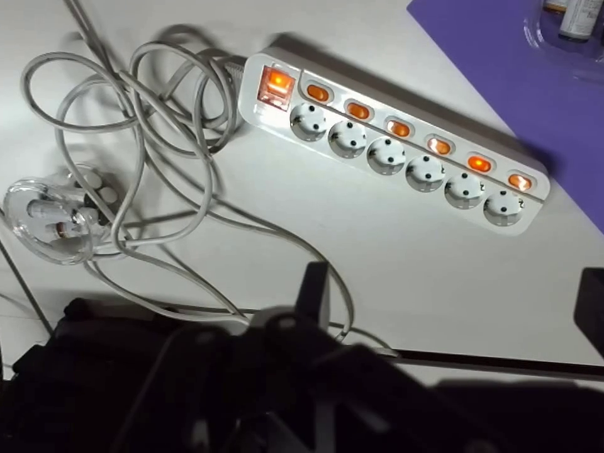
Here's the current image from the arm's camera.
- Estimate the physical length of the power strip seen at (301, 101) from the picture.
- about 314 millimeters
